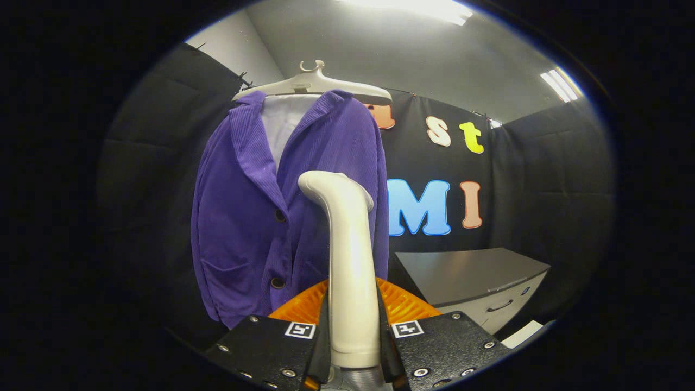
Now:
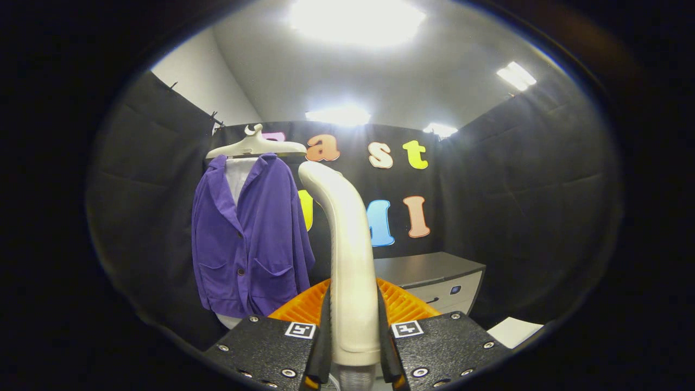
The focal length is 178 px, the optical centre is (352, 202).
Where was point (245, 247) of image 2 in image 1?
[290, 241]
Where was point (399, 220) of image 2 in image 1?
[455, 207]
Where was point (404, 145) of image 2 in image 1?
[460, 125]
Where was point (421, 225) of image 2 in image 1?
[474, 215]
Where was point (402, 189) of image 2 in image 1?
[459, 171]
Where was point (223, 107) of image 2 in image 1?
[252, 68]
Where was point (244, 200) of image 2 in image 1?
[292, 155]
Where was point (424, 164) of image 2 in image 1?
[481, 148]
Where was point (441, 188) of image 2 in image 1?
[494, 177]
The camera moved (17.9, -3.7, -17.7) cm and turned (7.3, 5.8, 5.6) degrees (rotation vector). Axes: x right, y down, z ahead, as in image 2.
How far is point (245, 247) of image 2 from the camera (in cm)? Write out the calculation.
Match in image 1: (290, 241)
Lens distortion: too large to triangulate
Estimated depth ≈ 39.1 cm
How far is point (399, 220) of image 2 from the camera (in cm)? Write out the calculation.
Match in image 1: (455, 207)
Lens distortion: too large to triangulate
Estimated depth ≈ 105.6 cm
